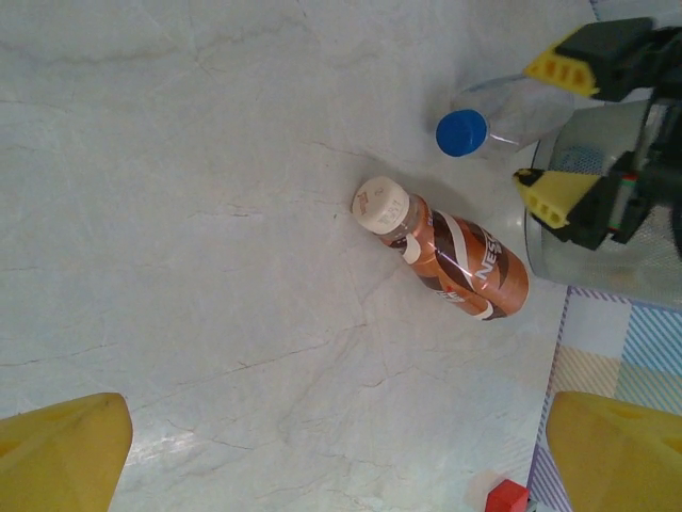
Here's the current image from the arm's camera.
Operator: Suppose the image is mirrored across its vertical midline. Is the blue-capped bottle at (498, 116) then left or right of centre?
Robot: left
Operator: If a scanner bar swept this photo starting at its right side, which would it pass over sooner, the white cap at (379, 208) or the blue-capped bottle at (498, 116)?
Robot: the blue-capped bottle
